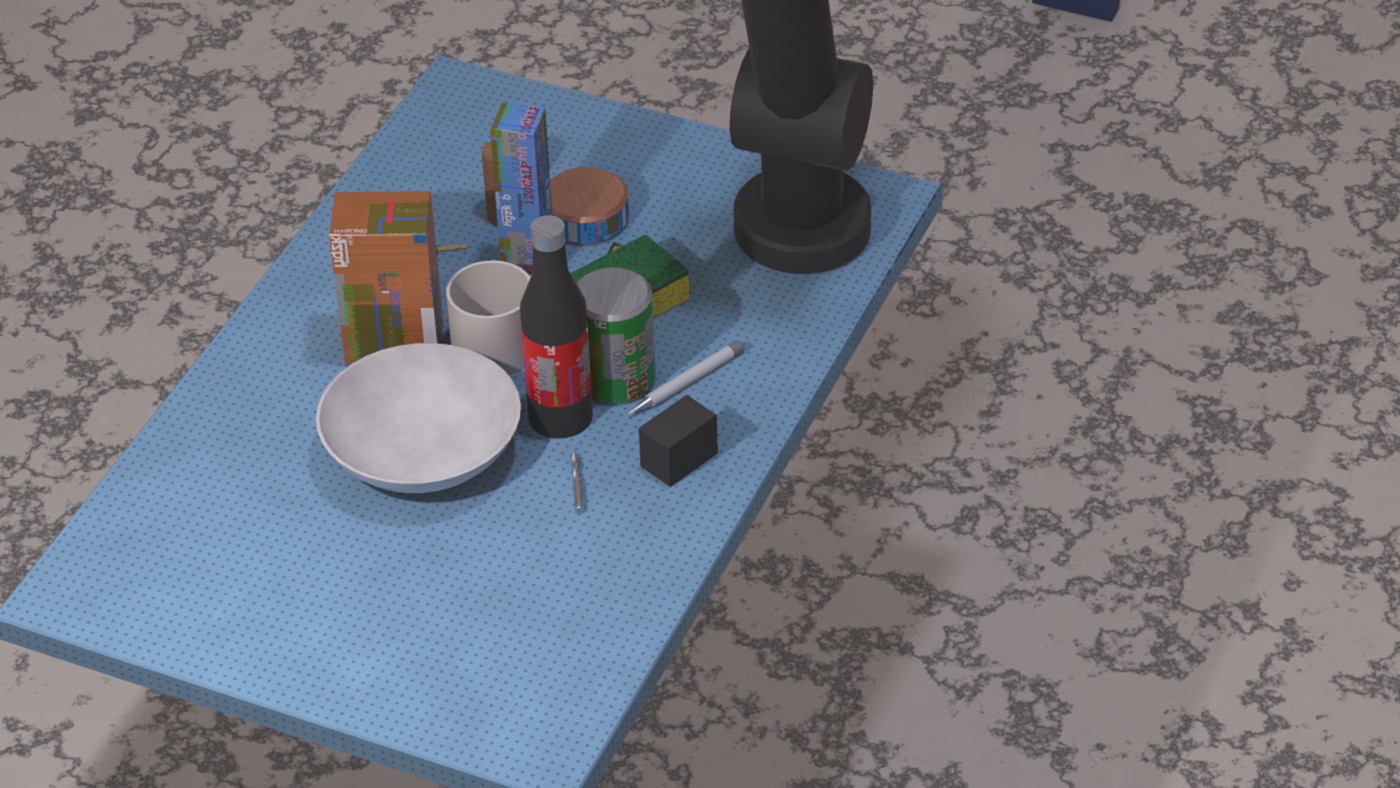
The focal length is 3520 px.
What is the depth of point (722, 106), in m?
4.623
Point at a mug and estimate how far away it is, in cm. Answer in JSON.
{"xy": [488, 311], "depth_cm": 335.3}
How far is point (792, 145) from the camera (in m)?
3.312
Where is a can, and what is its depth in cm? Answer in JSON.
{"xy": [590, 204], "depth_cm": 343.3}
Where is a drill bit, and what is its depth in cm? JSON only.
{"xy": [577, 484], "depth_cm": 318.7}
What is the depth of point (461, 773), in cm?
295.6
